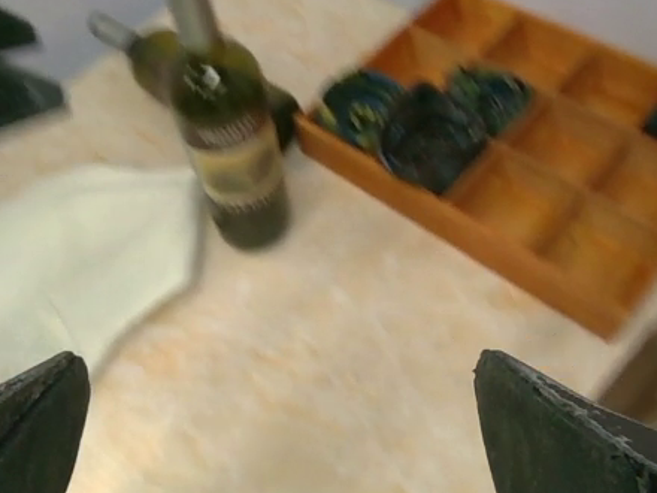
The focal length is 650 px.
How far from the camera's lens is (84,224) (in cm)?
62.0

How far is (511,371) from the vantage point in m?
0.128

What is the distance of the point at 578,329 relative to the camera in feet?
1.791

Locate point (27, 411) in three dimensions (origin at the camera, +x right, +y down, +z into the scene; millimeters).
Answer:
(-53, 29, 109)

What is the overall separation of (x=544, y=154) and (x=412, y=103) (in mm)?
144

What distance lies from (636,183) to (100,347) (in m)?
0.511

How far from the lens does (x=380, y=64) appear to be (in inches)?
26.93

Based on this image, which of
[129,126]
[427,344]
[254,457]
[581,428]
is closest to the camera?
[581,428]

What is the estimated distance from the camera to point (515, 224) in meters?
0.602

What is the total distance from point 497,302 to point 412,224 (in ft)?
0.357

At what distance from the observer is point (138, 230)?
1.995 feet

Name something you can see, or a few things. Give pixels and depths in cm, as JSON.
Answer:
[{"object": "wine bottle", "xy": [230, 151], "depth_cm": 48.7}]

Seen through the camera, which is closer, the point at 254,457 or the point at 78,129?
the point at 254,457

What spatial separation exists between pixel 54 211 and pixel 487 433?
23.17 inches

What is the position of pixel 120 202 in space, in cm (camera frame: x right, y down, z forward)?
(-20.4, -4.3, 62.6)

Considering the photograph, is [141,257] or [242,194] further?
[141,257]

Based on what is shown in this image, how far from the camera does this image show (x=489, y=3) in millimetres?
710

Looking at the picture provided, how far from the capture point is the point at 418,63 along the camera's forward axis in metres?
0.708
